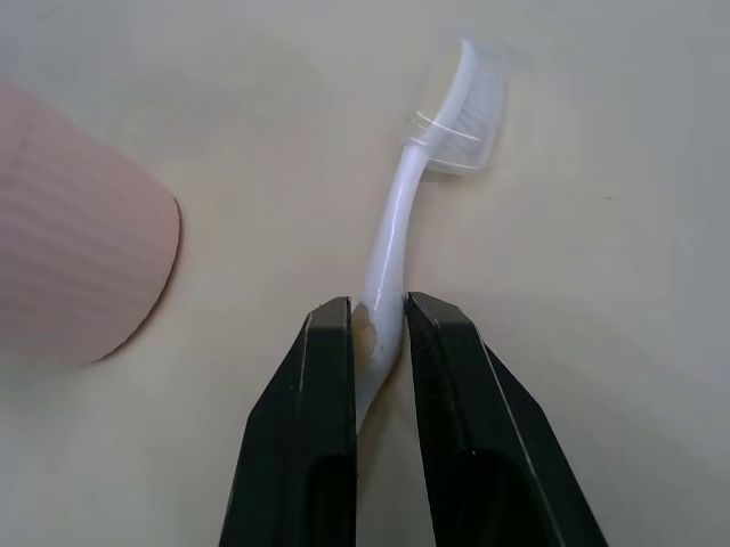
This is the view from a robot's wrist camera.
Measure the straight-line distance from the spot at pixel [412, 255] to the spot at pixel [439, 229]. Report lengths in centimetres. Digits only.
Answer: 1.0
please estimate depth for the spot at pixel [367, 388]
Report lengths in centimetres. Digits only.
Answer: 9.1
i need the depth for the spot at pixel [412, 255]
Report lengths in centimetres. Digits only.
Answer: 11.5
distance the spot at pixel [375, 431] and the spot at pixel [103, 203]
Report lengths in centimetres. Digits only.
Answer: 9.7
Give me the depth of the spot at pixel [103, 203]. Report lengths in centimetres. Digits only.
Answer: 12.5
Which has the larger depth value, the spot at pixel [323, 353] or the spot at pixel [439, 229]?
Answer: spot at pixel [439, 229]
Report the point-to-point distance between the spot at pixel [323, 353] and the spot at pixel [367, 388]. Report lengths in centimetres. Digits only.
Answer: 2.5
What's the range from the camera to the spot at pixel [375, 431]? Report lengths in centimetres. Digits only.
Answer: 9.7
